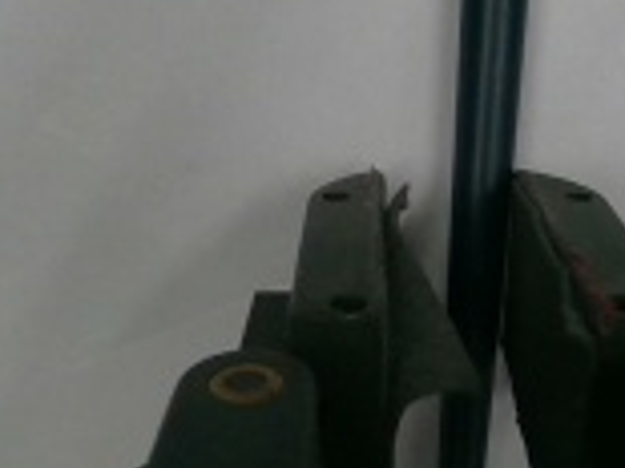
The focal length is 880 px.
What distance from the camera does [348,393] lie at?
0.072m

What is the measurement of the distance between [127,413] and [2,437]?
16 mm

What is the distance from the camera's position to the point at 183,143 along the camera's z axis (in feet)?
0.358

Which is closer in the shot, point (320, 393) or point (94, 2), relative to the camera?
point (320, 393)

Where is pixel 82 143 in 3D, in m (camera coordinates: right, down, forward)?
(-0.028, -0.011, 0.110)

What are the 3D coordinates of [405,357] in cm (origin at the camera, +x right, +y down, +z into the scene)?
(0.8, 1.1, 7.8)

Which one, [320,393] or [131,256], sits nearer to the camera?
[320,393]

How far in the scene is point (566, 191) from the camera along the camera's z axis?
0.091 m

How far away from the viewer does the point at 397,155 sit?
0.108 m

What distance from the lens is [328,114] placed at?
108mm

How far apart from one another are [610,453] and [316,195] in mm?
42

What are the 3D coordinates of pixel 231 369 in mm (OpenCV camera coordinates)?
(-6, 11, 72)

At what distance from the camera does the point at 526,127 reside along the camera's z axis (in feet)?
0.348

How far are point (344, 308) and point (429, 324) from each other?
12 millimetres

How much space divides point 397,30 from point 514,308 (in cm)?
3.7

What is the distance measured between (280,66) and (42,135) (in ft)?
0.101

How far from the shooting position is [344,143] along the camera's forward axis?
10.8cm

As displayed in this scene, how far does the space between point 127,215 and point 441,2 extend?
0.047m

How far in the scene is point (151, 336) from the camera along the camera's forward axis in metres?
0.112

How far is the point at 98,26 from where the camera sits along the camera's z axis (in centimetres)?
10.8
